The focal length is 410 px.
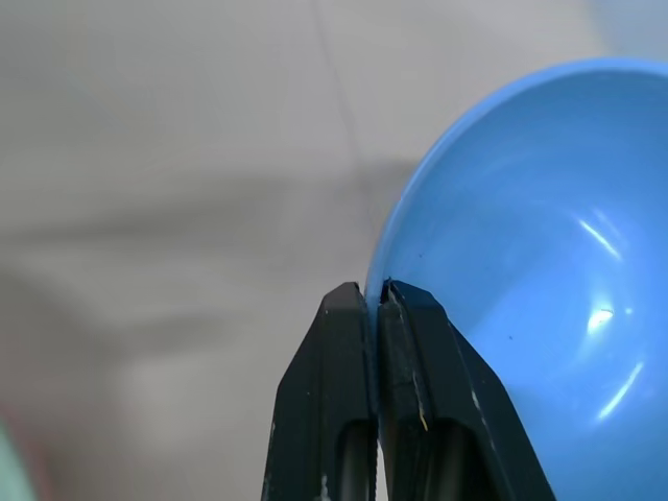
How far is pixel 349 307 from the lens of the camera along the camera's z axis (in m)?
0.078

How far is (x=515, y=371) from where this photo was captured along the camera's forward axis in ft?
0.426

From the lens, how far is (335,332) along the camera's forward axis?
0.072 metres

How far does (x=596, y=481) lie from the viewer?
0.126 meters

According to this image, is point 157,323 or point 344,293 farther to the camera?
point 157,323

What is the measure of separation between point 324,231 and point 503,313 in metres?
0.099

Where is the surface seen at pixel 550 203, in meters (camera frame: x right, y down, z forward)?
(0.069, -0.015, 0.126)

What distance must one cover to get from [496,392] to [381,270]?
0.034 meters

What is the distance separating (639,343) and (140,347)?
0.174 metres

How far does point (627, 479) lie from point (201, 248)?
0.556 ft

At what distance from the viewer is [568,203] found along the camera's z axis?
127 mm

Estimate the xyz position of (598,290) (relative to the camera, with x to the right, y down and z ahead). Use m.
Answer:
(0.089, 0.013, 0.133)

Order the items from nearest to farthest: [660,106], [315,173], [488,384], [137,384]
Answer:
[488,384] → [660,106] → [137,384] → [315,173]

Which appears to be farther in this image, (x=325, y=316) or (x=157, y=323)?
(x=157, y=323)

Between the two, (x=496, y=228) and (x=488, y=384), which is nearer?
(x=488, y=384)

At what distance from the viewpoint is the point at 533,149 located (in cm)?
11.4

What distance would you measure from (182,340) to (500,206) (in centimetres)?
12.4

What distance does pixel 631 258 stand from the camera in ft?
0.435

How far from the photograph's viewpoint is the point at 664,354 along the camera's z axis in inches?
5.27

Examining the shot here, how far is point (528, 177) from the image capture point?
12.0 cm

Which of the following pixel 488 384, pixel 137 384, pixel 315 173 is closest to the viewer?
pixel 488 384

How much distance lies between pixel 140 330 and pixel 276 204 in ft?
0.266

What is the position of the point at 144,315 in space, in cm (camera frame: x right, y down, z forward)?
(-7.0, 2.5, 15.6)
